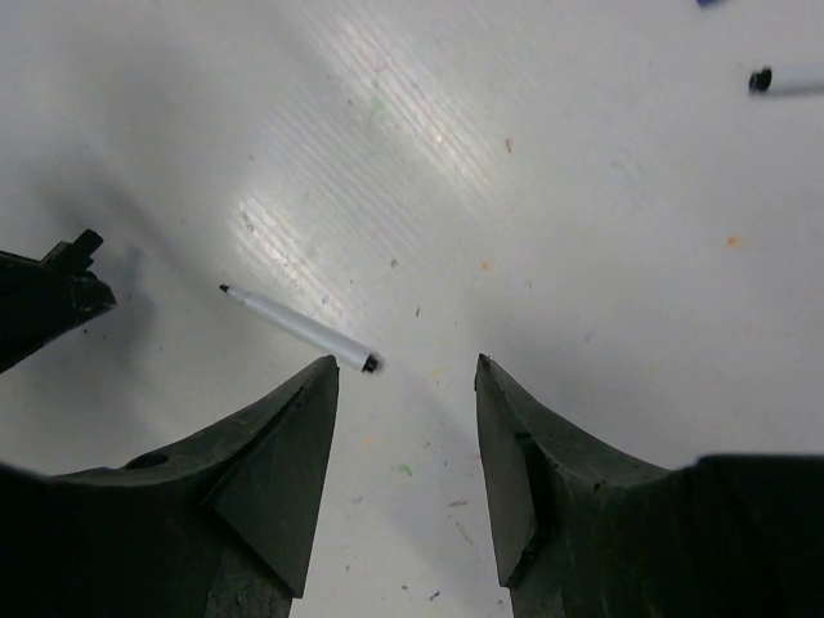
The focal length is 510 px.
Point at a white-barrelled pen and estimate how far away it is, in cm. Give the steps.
Pixel: (310, 331)
Edge pixels: (221, 285), (376, 366)
Span in pixels = sqrt((376 - 221)^2 + (366 - 285)^2) = 175 px
Real span ≈ 8.9 cm
Depth = focal length * real span / span in pixels = 510 * 8.9 / 175 = 25.9 cm
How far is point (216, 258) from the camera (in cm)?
25.5
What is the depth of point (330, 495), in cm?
26.0
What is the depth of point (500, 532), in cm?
10.7
